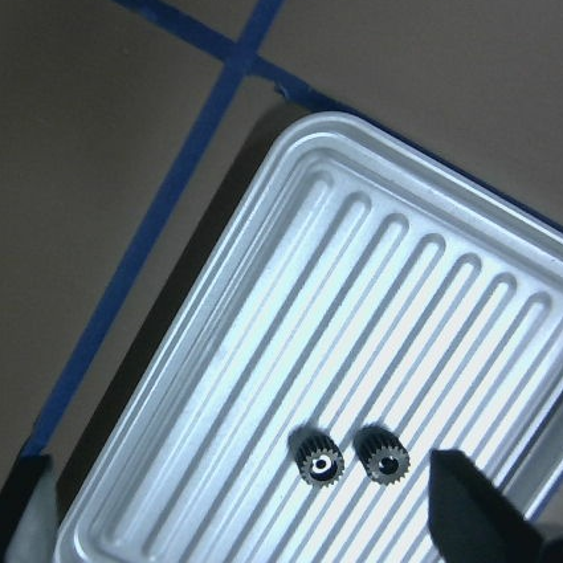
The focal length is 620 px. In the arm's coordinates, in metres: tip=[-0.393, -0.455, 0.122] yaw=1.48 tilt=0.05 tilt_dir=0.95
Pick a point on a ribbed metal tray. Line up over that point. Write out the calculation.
Ribbed metal tray: pixel (362, 284)
Where the gripper would land: (206, 333)
Gap right in the picture ≈ 0.072 m
Gap up in the picture ≈ 0.021 m
Picture right, in the arm's axes = (cos(yaw), sin(yaw)) = (cos(1.48), sin(1.48)) = (0.091, 0.996)
Picture up, in the arm's axes = (-sin(yaw), cos(yaw)) = (-0.996, 0.091)
Move = gap right · picture right + gap up · picture up = 0.072 · (0.091, 0.996) + 0.021 · (-0.996, 0.091) = (-0.014, 0.074) m
Target = tip + move = (-0.393, -0.455) + (-0.014, 0.074) = (-0.407, -0.381) m
Distance to move = √((-0.014)² + 0.074²) = 0.075 m
Lined up before moving (within 0.02 m)? 0.075 ≥ 0.02, so no
